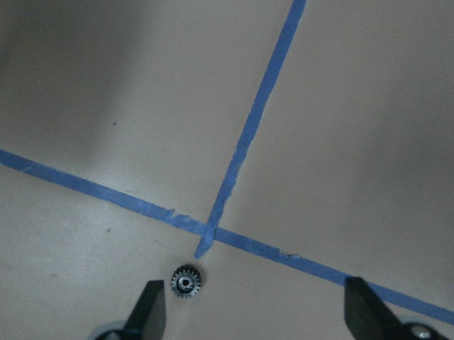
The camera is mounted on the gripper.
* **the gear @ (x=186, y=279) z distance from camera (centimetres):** 24
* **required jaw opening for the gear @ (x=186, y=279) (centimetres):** 2
